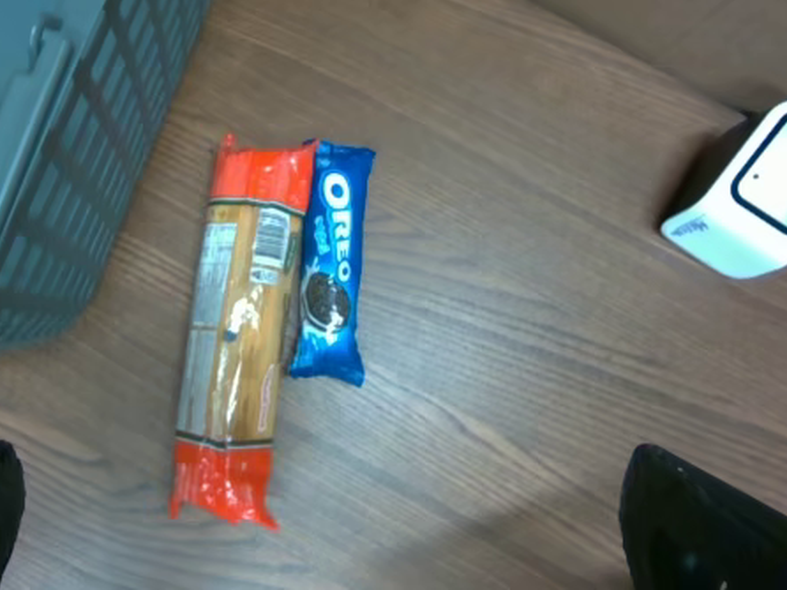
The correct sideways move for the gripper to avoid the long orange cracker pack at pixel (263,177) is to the right.
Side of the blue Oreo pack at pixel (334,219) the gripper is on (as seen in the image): left
